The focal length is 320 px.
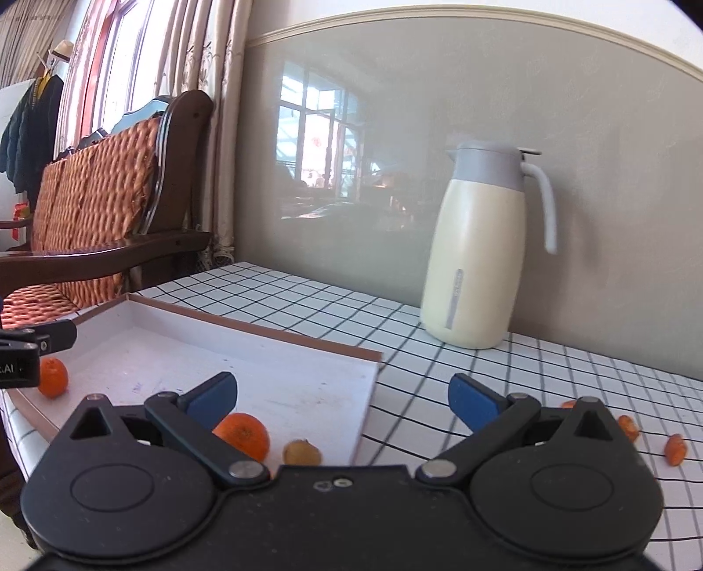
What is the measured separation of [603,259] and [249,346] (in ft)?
1.745

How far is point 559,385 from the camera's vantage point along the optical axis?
33.5 cm

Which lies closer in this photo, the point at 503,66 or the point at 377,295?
the point at 503,66

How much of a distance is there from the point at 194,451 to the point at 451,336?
0.396 m

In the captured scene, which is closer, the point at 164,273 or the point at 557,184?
the point at 557,184

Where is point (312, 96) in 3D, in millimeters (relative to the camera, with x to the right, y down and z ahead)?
(-65, -415, 579)

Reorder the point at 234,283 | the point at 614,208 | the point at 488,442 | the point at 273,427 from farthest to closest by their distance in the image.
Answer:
the point at 234,283, the point at 614,208, the point at 273,427, the point at 488,442

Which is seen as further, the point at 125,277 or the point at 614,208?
the point at 125,277

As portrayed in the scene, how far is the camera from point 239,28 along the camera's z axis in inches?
21.72

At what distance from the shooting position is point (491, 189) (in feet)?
1.173

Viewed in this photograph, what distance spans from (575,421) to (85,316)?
429 millimetres

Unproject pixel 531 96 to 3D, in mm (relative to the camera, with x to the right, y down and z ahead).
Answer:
(304, -328, 392)

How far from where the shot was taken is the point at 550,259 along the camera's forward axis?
0.451 m

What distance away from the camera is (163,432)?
70 millimetres

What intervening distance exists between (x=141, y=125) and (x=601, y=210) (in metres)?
0.979

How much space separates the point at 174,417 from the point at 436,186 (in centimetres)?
53.6

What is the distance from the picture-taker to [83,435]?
0.199 ft

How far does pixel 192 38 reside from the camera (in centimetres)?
58.0

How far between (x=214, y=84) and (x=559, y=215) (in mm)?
767

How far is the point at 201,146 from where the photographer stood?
2.160 ft

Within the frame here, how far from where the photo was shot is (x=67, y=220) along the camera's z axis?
848mm

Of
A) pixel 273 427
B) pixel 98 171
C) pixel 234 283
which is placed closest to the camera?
pixel 273 427

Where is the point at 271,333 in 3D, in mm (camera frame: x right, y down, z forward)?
(-72, 34, 322)
